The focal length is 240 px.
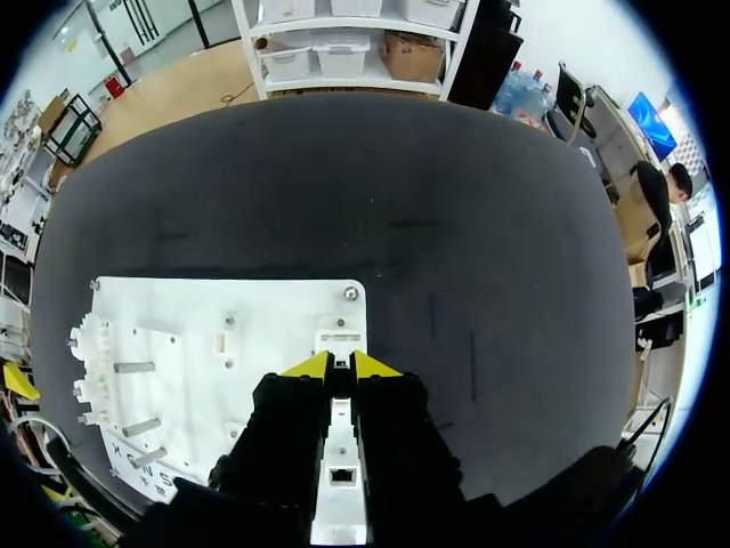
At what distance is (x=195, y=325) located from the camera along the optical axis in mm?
150

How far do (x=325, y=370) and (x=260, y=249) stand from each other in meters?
0.115

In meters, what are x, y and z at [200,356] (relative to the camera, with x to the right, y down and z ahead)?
(-0.111, 0.066, 0.144)

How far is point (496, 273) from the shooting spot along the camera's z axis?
170mm

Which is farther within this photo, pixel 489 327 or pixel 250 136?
pixel 250 136

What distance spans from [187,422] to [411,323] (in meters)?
0.190

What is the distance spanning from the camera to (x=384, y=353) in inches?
6.00

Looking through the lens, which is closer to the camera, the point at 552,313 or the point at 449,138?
the point at 552,313

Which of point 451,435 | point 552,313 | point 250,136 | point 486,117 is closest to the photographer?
point 451,435

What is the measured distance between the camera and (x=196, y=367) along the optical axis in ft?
0.463

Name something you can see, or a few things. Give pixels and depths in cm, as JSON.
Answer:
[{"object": "corner socket block", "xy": [339, 340], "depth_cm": 13.2}, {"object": "Ethernet socket", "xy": [340, 473], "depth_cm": 11.1}]

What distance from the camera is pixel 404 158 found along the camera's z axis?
7.84 inches

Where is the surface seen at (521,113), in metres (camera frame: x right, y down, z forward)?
(1.154, -1.038, 1.074)

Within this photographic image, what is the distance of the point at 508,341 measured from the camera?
6.05 inches

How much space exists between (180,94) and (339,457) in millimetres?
2310

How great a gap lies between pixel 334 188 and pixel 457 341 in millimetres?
150

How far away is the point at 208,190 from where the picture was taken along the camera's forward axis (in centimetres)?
18.7

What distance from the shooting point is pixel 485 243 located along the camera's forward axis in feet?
0.580
